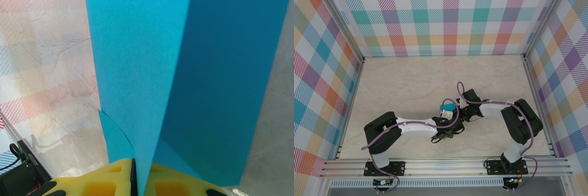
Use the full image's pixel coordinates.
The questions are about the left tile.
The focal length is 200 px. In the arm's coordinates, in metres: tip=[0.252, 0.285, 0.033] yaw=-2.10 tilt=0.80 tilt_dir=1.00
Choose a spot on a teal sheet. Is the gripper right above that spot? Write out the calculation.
Teal sheet: at (139, 62)
Where the gripper would land: (165, 145)
Gap right in the image ≈ -0.011 m
Gap up in the image ≈ 0.046 m
Image right, in the arm's axes = (cos(yaw), sin(yaw)) = (cos(-2.10), sin(-2.10)) = (-0.505, -0.863)
Image up, in the arm's axes = (-sin(yaw), cos(yaw)) = (0.863, -0.505)
Move = gap right × image right + gap up × image up = -0.011 × (-0.505, -0.863) + 0.046 × (0.863, -0.505) = (0.045, -0.014) m
Goal = tip + move = (0.252, 0.285) + (0.045, -0.014) = (0.297, 0.271) m
Distance to move = √(0.045² + (-0.014)²) = 0.047 m
Lined up (within 0.02 m)? 0.047 ≥ 0.02, so no
